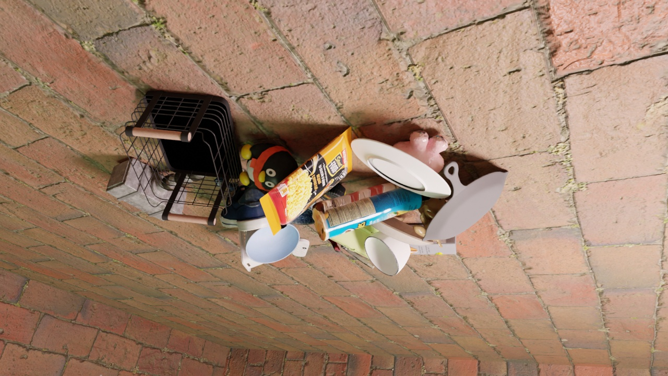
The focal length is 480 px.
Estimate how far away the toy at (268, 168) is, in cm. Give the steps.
Endpoints: (241, 162), (296, 162)
Physical size ~ 11.1 cm
Apparent size = 296 - 241 = 55 px
Distance = focal length * physical size / apparent size = 480 * 11.1 / 55 = 96.9 cm
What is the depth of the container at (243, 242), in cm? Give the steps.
Endpoints: (245, 231), (250, 271)
Physical size ~ 11.7 cm
Apparent size = sqrt((250 - 245)**2 + (271 - 231)**2) = 40 px
Distance = focal length * physical size / apparent size = 480 * 11.7 / 40 = 140.4 cm
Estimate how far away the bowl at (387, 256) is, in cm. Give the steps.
Endpoints: (364, 241), (407, 260)
Physical size ~ 11.7 cm
Apparent size = sqrt((407 - 364)**2 + (260 - 241)**2) = 47 px
Distance = focal length * physical size / apparent size = 480 * 11.7 / 47 = 119.5 cm
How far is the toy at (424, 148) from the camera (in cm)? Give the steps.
Endpoints: (396, 143), (441, 170)
Physical size ~ 9.8 cm
Apparent size = sqrt((441 - 396)**2 + (170 - 143)**2) = 52 px
Distance = focal length * physical size / apparent size = 480 * 9.8 / 52 = 90.5 cm
